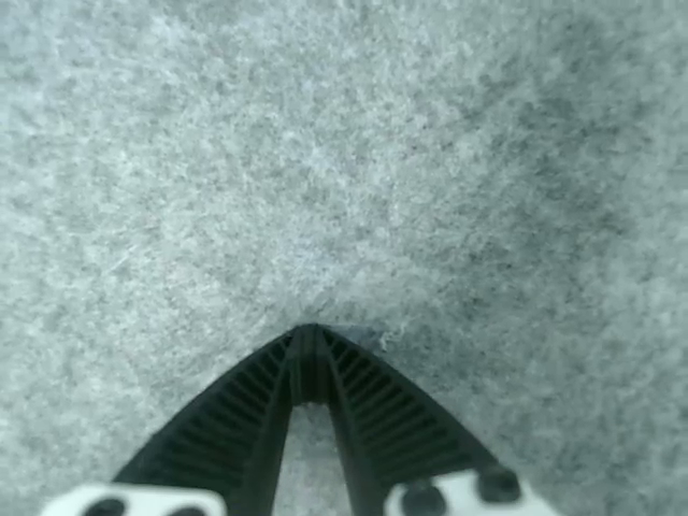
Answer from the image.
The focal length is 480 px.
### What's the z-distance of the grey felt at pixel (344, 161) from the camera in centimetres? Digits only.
13.0

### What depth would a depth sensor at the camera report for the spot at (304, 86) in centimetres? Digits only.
12.6

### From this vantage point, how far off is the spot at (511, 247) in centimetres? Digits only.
13.7

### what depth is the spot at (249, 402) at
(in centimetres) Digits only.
10.1

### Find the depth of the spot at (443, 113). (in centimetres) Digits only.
13.0

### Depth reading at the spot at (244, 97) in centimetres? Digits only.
12.6

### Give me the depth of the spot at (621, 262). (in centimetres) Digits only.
13.9

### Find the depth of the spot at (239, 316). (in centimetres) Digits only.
13.7

